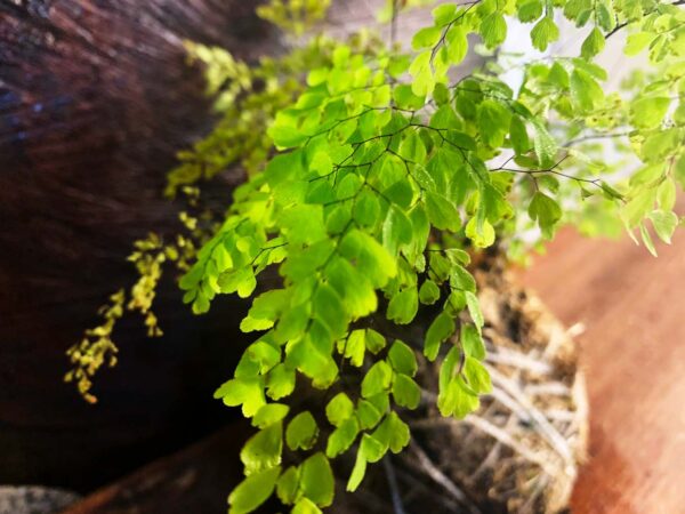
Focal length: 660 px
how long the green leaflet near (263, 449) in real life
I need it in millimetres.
14
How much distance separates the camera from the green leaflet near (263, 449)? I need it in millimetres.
150
